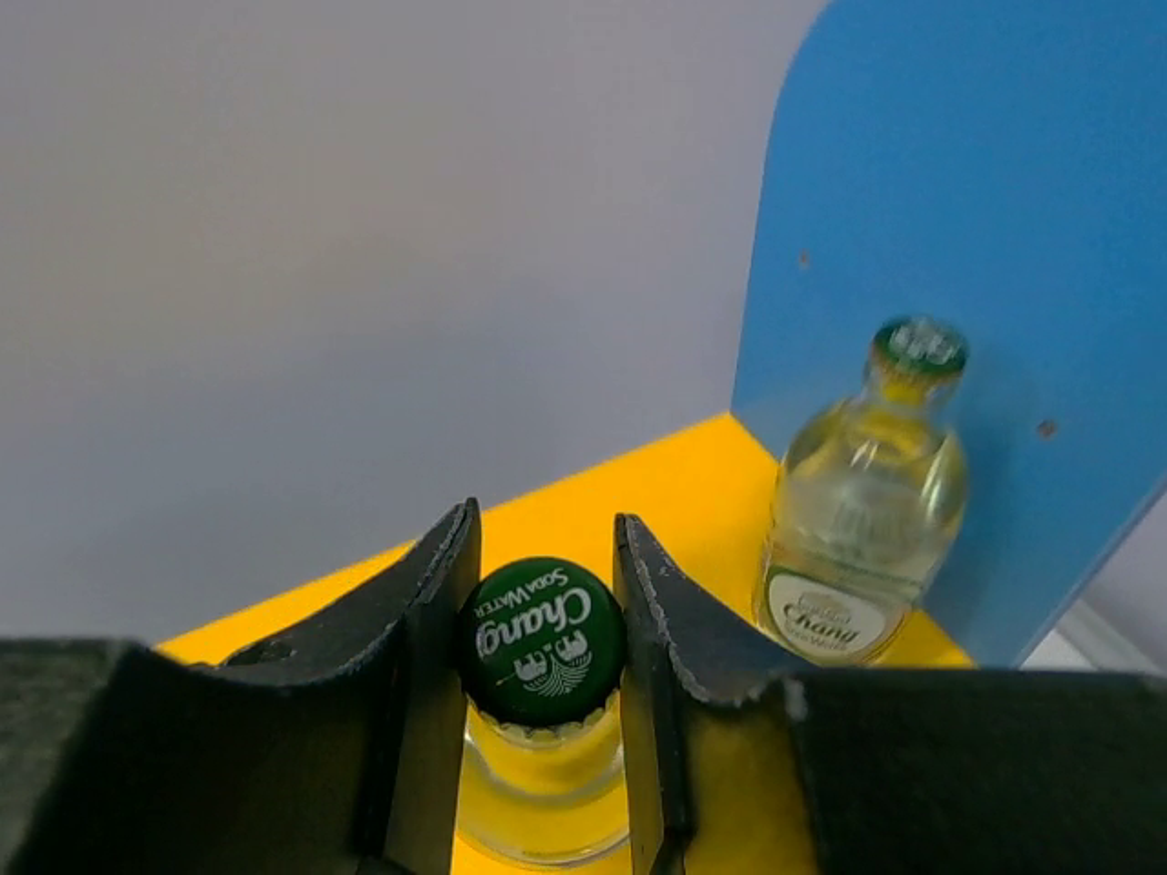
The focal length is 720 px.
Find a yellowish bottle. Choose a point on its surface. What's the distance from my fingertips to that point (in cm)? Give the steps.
Where the fingertips would meet: at (552, 527), depth ≈ 14.9 cm
Yellowish bottle: at (872, 482), depth ≈ 23.2 cm
Forward = object depth - fingertip depth = 23.2 - 14.9 = 8.3 cm
Right of the fingertips ≈ 10.1 cm
Down from the fingertips ≈ -0.5 cm
Distance = √(forward² + right² + down²) = √(8.3² + 10.1² + (-0.5)²) = 13.1 cm
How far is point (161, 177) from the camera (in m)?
0.331
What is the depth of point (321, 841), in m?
0.061
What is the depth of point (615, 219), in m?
0.450
